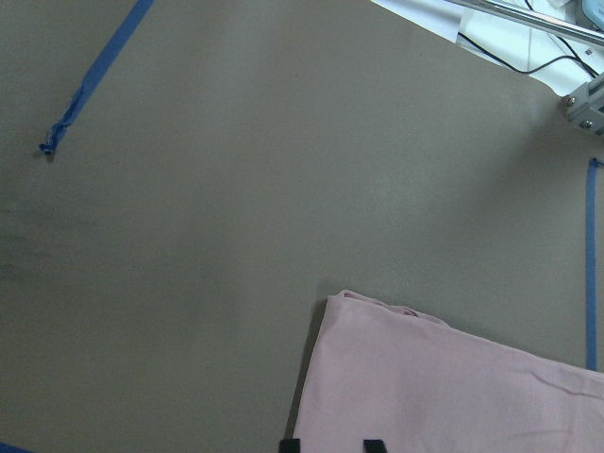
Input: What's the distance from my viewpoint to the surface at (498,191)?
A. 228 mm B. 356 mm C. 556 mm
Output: B
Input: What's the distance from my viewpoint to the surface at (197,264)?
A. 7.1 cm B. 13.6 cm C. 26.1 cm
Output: C
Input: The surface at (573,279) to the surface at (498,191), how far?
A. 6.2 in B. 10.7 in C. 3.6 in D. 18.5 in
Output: C
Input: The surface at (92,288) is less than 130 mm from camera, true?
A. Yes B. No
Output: B
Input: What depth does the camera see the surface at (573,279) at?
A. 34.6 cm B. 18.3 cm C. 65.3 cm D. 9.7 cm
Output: A
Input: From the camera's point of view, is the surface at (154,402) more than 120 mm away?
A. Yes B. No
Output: A
